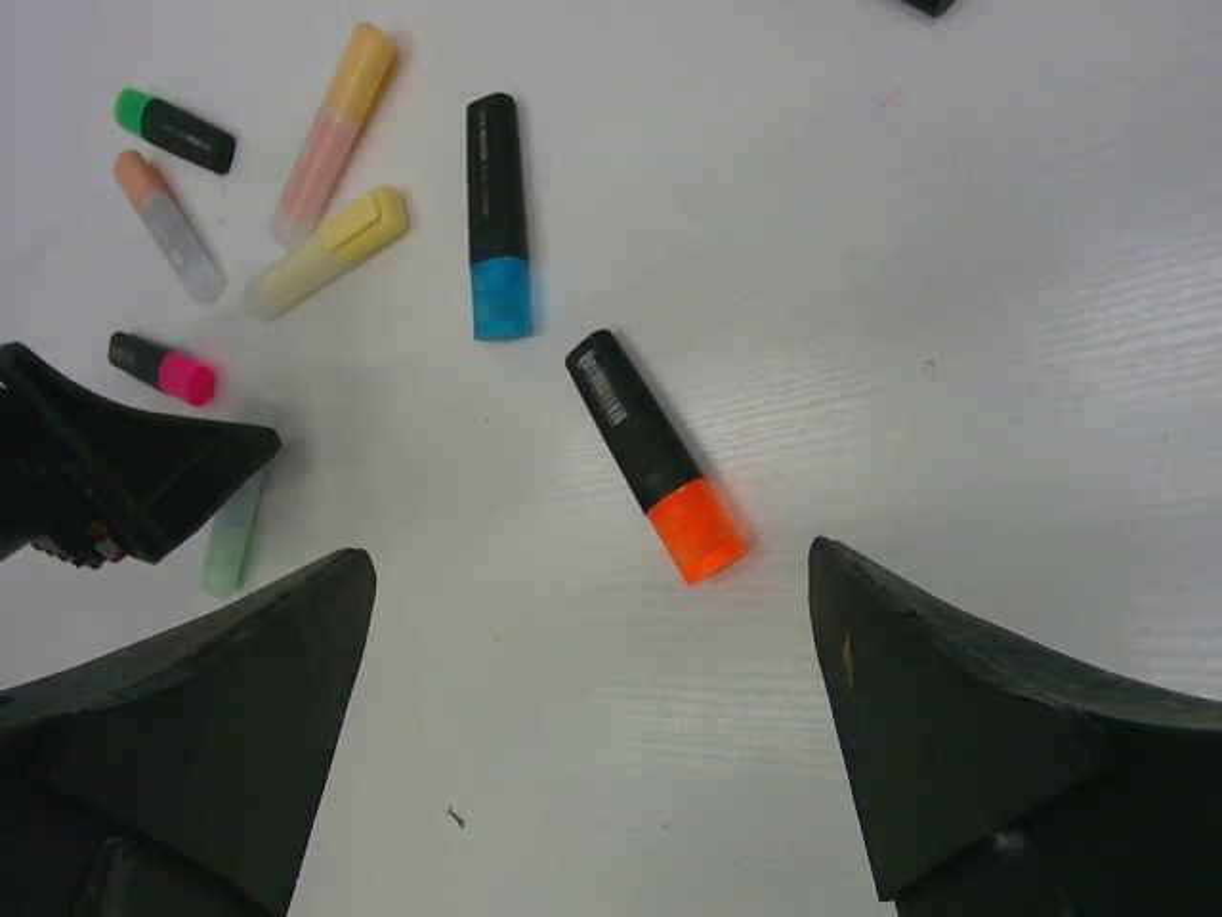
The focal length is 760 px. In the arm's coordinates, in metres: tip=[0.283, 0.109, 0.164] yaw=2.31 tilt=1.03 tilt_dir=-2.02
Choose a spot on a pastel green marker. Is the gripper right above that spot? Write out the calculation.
Pastel green marker: pixel (231, 533)
Spot straight below the gripper: (807, 531)
Offset right in the picture: about -0.322 m
Offset up in the picture: about -0.006 m
Picture right, in the arm's axes = (cos(yaw), sin(yaw)) = (cos(2.31), sin(2.31)) = (-0.674, 0.739)
Picture up, in the arm's axes = (-sin(yaw), cos(yaw)) = (-0.739, -0.674)
Move = offset right * picture right + offset up * picture up = -0.322 * (-0.674, 0.739) + (-0.006) * (-0.739, -0.674) = (0.221, -0.234) m
New position = tip + move = (0.283, 0.109) + (0.221, -0.234) = (0.504, -0.125) m
Length of the move = sqrt(0.221^2 + (-0.234)^2) = 0.322 m
Lined up (within 0.02 m)? 0.322 >= 0.02, so no
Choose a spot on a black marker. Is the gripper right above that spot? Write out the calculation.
Black marker: pixel (172, 128)
Spot straight below the gripper: (807, 531)
Offset right in the picture: about -0.356 m
Offset up in the picture: about 0.228 m
Picture right, in the arm's axes = (cos(yaw), sin(yaw)) = (cos(2.31), sin(2.31)) = (-0.674, 0.739)
Picture up, in the arm's axes = (-sin(yaw), cos(yaw)) = (-0.739, -0.674)
Move = offset right * picture right + offset up * picture up = -0.356 * (-0.674, 0.739) + 0.228 * (-0.739, -0.674) = (0.071, -0.417) m
New position = tip + move = (0.283, 0.109) + (0.071, -0.417) = (0.354, -0.308) m
Length of the move = sqrt(0.071^2 + (-0.417)^2) = 0.423 m
Lined up (within 0.02 m)? 0.423 >= 0.02, so no
